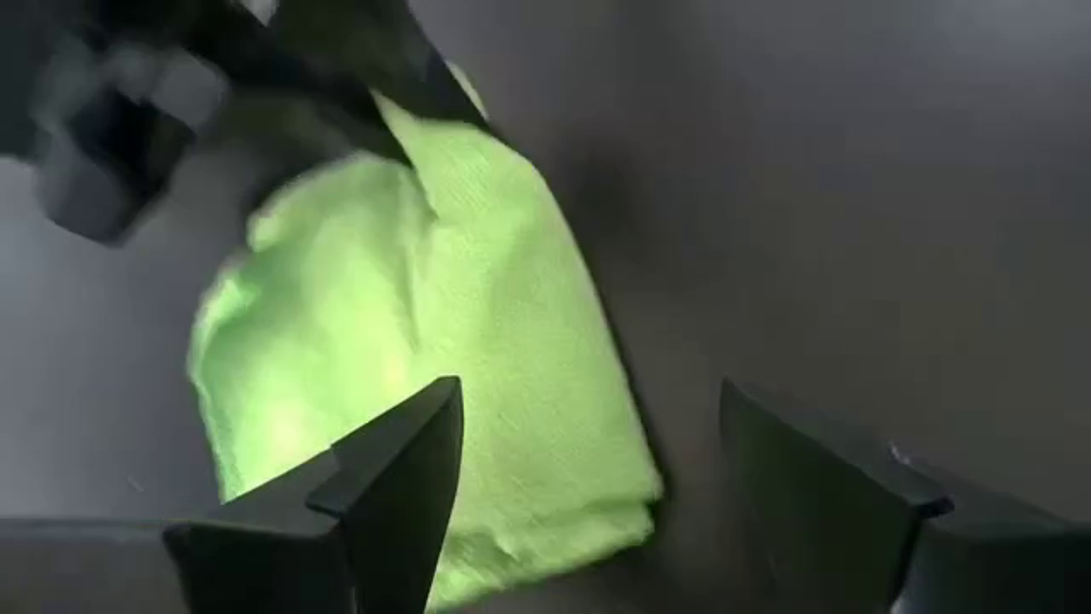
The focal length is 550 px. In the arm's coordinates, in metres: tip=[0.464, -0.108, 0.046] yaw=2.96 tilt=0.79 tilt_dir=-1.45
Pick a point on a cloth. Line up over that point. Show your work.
Cloth: at (300, 338)
Spot straight below the gripper: (633, 442)
Offset right in the image ≈ -0.112 m
Offset up in the image ≈ 0.040 m
Image right, in the arm's axes = (cos(yaw), sin(yaw)) = (cos(2.96), sin(2.96)) = (-0.984, 0.181)
Image up, in the arm's axes = (-sin(yaw), cos(yaw)) = (-0.181, -0.984)
Move = offset right · image right + offset up · image up = -0.112 · (-0.984, 0.181) + 0.040 · (-0.181, -0.984) = (0.103, -0.060) m
New position = tip + move = (0.464, -0.108) + (0.103, -0.060) = (0.567, -0.168) m
Length of the move = √(0.103² + (-0.060)²) = 0.119 m
Lined up to begin with (within 0.02 m)? 0.119 ≥ 0.02, so no
